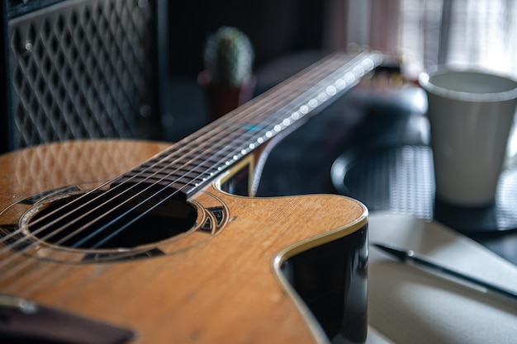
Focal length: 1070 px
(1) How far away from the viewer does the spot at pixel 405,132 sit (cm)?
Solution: Depth: 91.4 centimeters.
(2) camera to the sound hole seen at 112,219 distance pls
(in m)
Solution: 0.624 meters or so.
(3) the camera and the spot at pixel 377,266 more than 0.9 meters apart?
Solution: nope
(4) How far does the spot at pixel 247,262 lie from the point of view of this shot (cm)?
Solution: It's about 57.1 centimeters away.
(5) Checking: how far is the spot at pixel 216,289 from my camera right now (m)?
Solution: 0.552 meters.
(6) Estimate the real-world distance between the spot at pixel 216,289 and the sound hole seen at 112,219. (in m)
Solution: approx 0.102 meters
